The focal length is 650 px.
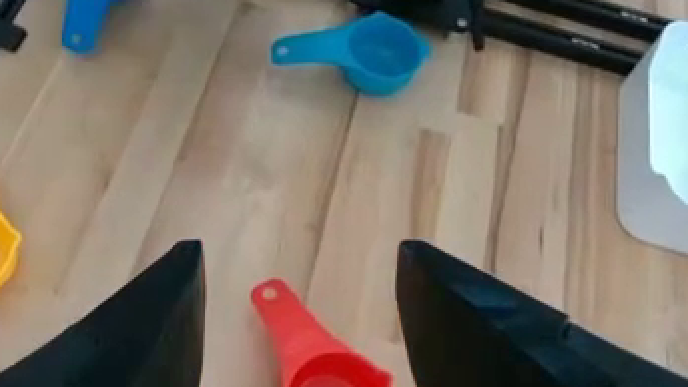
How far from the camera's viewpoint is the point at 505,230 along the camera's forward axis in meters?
0.59

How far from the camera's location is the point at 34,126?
53.2 cm

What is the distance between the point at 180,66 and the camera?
591 millimetres

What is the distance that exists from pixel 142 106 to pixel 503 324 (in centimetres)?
53.3

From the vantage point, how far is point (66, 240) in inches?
19.60

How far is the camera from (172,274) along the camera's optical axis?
0.283 feet

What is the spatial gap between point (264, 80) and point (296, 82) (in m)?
0.03

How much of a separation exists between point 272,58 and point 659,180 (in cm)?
34.8

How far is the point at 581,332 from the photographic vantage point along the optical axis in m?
0.08

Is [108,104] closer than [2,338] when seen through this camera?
No

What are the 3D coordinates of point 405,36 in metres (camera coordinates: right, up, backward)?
(0.056, 0.147, -0.611)

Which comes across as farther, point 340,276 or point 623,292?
point 623,292

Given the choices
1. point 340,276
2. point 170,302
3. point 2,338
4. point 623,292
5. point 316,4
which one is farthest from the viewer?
point 316,4

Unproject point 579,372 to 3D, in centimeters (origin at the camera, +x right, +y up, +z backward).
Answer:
(2.3, -1.8, -6.9)

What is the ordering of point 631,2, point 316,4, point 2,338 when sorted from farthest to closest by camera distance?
point 631,2, point 316,4, point 2,338

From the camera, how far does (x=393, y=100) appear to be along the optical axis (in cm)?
62.7

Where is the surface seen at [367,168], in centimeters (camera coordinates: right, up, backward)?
(1.9, 2.3, -58.8)

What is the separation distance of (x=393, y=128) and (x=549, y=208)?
0.15 m

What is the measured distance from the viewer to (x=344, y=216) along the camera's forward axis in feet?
1.85

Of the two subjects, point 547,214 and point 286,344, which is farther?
point 547,214

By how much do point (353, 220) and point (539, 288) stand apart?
0.540ft

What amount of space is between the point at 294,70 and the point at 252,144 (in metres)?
0.09

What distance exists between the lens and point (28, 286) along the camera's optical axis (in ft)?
1.56
